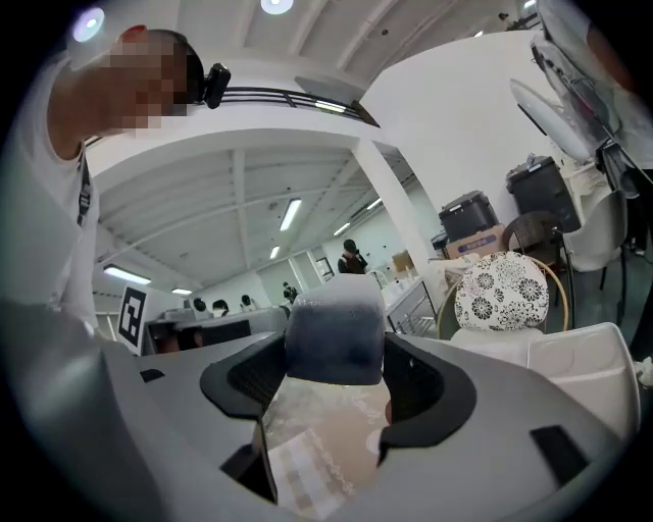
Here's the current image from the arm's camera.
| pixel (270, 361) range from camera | 8cm. |
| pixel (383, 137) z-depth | 199cm. |
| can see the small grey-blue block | Yes. |
